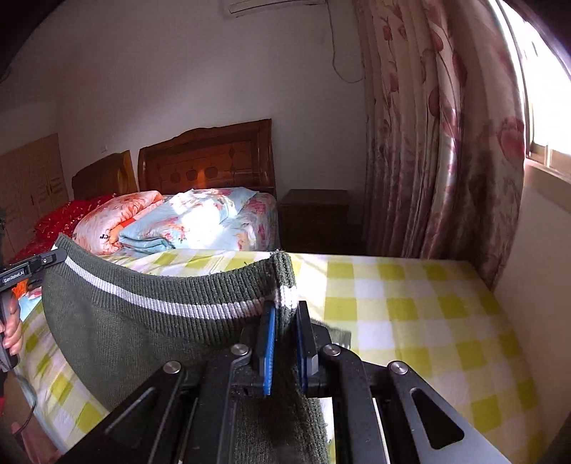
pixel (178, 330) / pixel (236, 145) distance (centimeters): 176.9
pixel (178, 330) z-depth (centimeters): 14.8
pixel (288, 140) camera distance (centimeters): 161.1
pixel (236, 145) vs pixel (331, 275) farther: pixel (236, 145)
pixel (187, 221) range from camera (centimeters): 100.3
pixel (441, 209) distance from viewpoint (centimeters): 41.5
